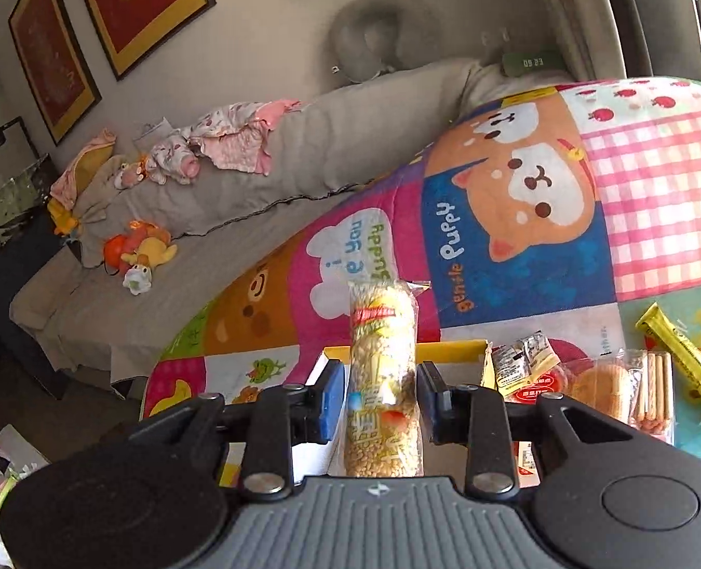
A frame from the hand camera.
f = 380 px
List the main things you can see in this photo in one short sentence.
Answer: There is a black gripper, several packaged snacks, an open box, a colourful cartoon mat, and a grey sofa with soft toys and clothes on it.
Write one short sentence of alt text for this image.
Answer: A robot gripper reaches towards packaged food on a bright cartoon-print mat, with a grey sofa behind.
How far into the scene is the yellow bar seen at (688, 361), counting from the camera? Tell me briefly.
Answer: That's 24.0 centimetres.
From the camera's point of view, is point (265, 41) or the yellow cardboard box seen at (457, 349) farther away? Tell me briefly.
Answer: I think point (265, 41).
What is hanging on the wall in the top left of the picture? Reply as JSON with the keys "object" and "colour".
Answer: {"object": "framed pictures", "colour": "red and gold"}
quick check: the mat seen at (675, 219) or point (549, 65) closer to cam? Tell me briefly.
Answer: Going with the mat seen at (675, 219).
